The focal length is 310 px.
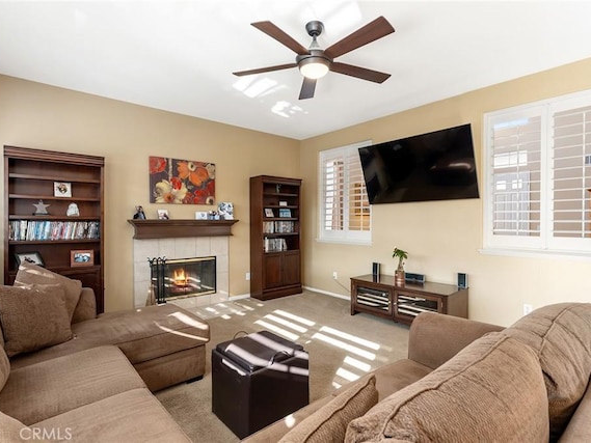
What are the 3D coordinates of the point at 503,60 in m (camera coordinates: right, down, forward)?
(2.01, -1.55, 3.03)

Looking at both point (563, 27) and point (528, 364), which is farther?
point (563, 27)

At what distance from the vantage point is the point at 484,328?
169 centimetres

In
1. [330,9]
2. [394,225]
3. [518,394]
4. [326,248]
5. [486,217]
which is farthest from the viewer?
[326,248]

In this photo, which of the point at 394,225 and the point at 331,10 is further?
the point at 394,225

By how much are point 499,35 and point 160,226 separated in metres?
4.16

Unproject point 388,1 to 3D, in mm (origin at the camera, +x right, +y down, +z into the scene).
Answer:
(664, -1563, 2215)

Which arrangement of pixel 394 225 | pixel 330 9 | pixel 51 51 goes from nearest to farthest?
pixel 330 9 → pixel 51 51 → pixel 394 225

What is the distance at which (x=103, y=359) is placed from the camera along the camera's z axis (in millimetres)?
1820

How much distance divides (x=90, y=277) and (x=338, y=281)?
353cm

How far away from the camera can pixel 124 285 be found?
397 centimetres

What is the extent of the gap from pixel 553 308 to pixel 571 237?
2.40m

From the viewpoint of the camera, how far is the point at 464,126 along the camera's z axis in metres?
3.57

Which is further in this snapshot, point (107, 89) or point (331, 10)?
point (107, 89)

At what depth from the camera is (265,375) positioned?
1768 mm

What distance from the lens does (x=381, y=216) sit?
15.2 ft

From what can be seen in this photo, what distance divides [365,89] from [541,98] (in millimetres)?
1783

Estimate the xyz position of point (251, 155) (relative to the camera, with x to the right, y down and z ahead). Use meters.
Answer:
(-0.74, -1.13, 5.28)

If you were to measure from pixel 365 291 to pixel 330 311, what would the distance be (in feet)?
1.98

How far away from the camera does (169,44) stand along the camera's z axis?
272cm

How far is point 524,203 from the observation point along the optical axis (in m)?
3.33

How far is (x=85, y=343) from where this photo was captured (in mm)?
2048

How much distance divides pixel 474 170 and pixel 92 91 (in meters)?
4.61
